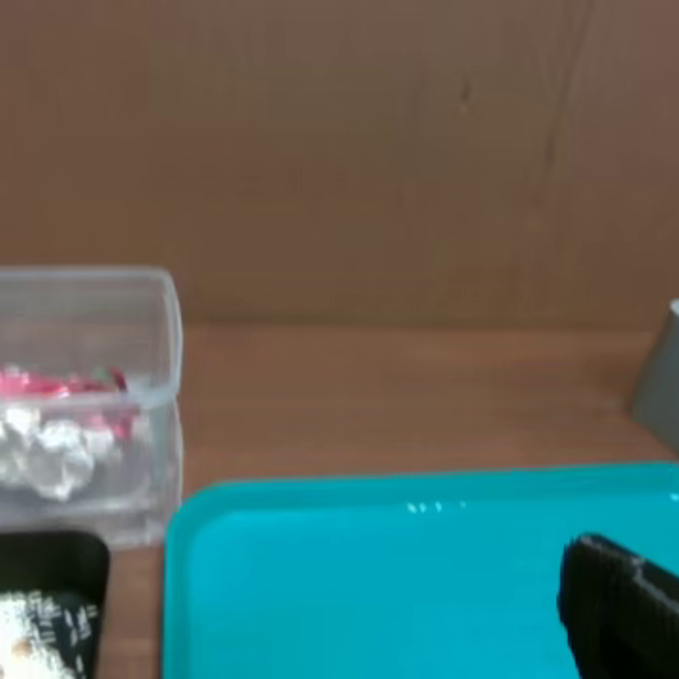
how far to strafe and how far to raise or lower to aim at the teal tray at (x=351, y=578)
Measure in inches. A rough figure will do.
right by 2 inches / down by 8 inches
With 13 inches more along my pointing direction, would I still be short of the teal tray at (x=351, y=578)? (Y/N)
N
